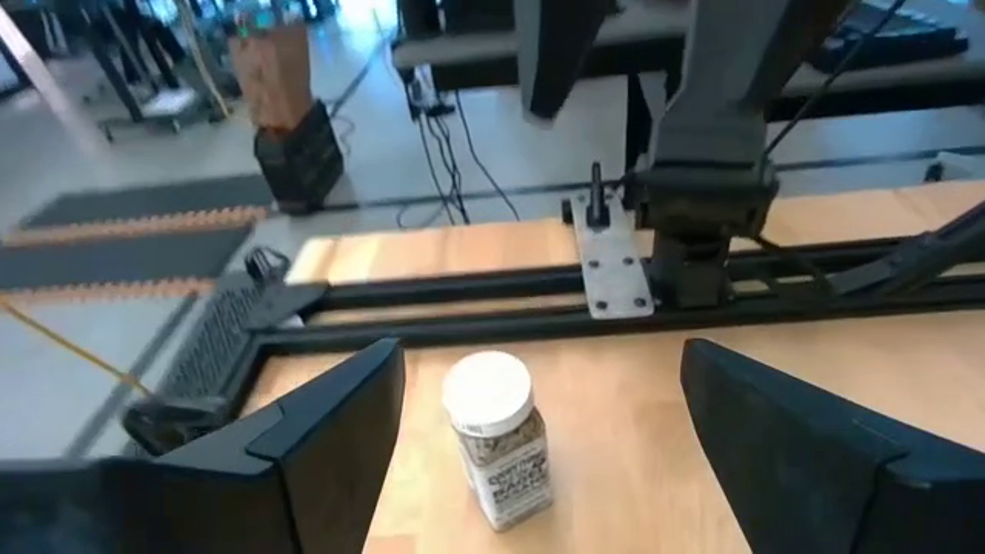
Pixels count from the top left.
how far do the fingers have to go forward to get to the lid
11 centimeters from the fingertips.

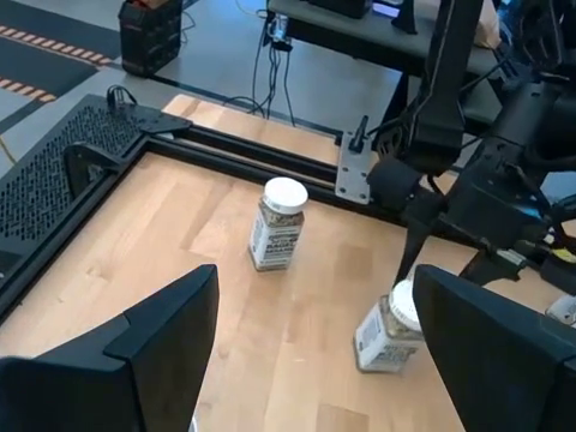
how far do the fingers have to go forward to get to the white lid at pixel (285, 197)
28 centimeters from the fingertips.

